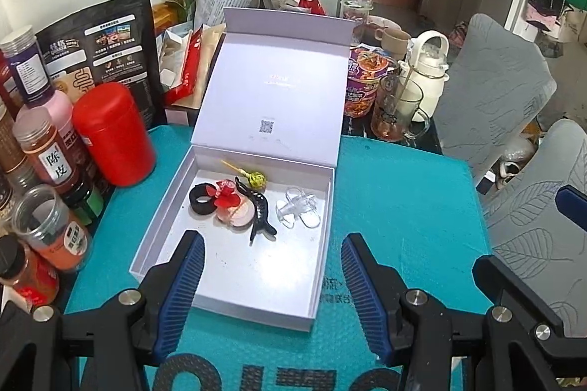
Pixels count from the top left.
1. To switch this shot from landscape to portrait, suppose you rotate it a quarter turn to the right, clockwise. Would the red canister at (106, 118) then sit above or below the box lid?
above
2. After mirroring the image top-to-bottom, is the red canister on the left or right side?
left
